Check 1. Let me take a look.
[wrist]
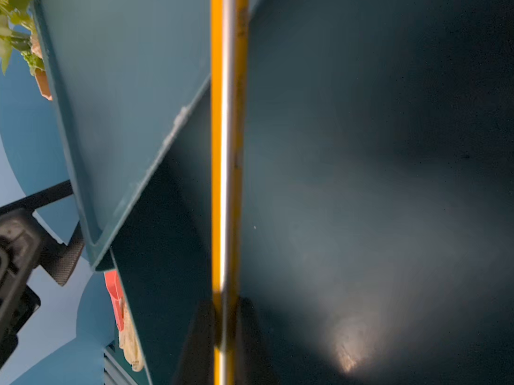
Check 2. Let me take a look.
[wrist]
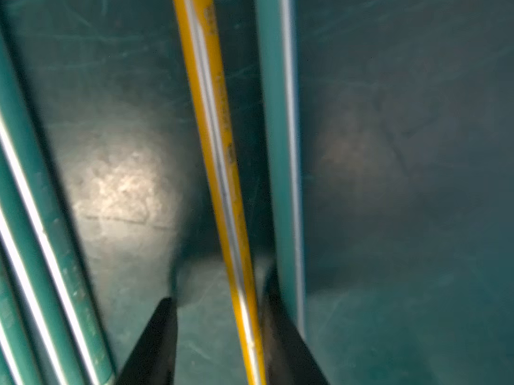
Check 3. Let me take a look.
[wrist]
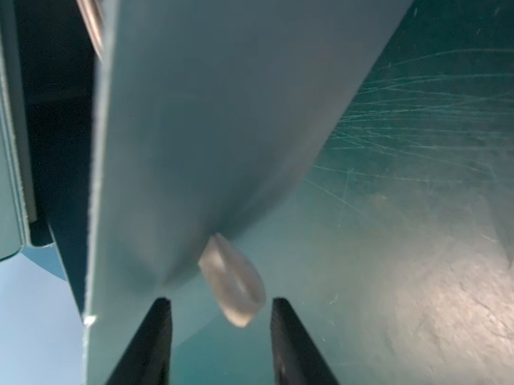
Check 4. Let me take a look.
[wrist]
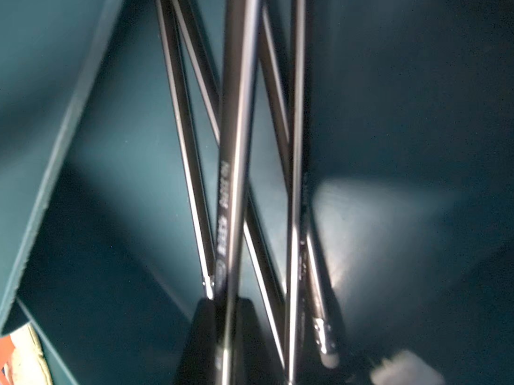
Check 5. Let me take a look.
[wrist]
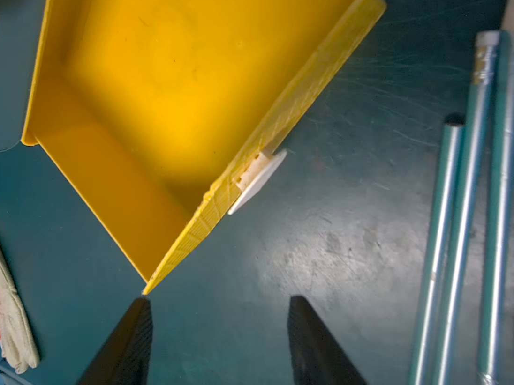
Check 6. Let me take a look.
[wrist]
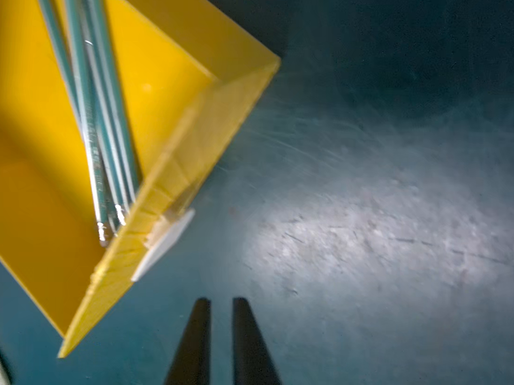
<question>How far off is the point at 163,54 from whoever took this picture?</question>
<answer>15.0 centimetres</answer>
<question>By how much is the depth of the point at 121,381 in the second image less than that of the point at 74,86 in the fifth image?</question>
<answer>17.1 centimetres</answer>
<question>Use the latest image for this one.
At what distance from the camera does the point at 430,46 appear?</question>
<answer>11.4 centimetres</answer>
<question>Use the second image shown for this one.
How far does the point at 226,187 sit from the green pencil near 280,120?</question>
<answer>1.9 centimetres</answer>
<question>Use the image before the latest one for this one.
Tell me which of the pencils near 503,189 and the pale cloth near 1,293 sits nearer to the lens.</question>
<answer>The pencils</answer>
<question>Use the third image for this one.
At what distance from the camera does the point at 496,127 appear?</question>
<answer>13.6 centimetres</answer>
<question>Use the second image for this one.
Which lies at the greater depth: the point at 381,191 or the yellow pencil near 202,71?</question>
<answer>The point at 381,191</answer>
